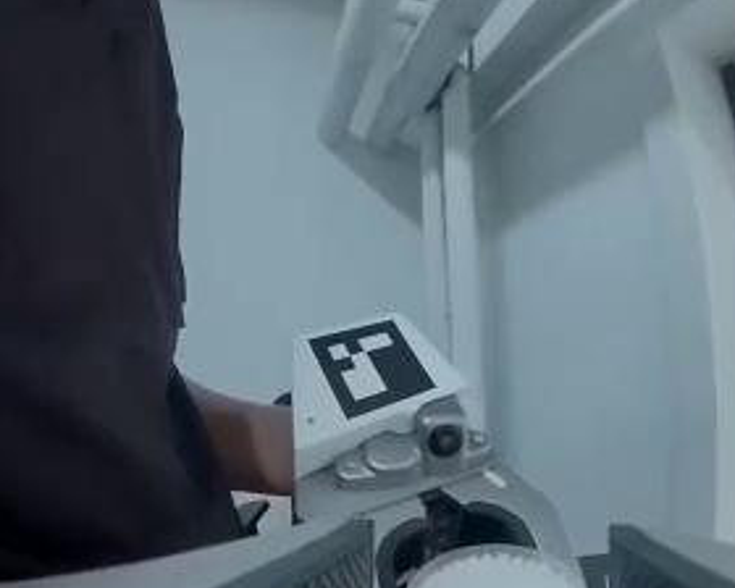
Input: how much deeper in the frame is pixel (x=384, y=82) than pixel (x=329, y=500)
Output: 1128 mm
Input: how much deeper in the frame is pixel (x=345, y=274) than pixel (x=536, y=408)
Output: 510 mm
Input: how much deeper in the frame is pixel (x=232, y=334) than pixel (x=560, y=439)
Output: 515 mm
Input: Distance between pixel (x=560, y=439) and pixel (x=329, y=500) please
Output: 965 mm
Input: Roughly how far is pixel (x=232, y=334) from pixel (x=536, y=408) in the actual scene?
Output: 1062 mm
